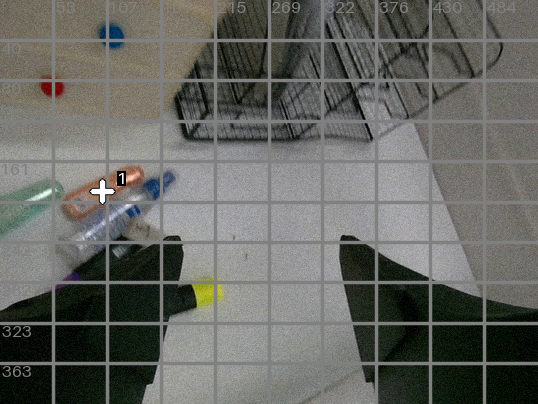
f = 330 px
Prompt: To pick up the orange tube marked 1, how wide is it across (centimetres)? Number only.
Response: 2.5

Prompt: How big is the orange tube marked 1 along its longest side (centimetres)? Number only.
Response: 8.6

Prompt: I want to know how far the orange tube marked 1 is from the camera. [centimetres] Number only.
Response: 32.4

